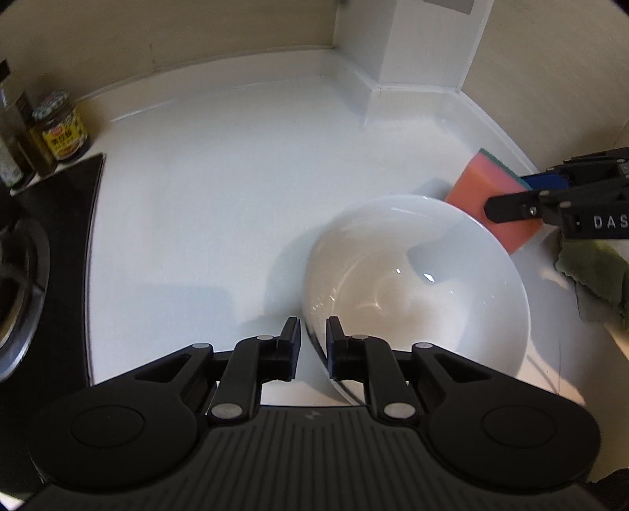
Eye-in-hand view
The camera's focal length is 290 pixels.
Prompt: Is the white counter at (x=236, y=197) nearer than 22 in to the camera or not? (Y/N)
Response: Y.

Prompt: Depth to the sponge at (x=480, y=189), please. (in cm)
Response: Somewhere near 18.5 cm.

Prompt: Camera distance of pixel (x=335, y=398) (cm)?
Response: I'd estimate 19.7 cm.

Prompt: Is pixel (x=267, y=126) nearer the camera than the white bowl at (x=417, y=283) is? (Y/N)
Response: N.

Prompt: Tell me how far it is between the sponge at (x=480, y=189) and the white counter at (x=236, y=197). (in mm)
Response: roughly 220 mm

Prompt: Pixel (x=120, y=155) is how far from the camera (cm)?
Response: 30.3 cm, roughly.

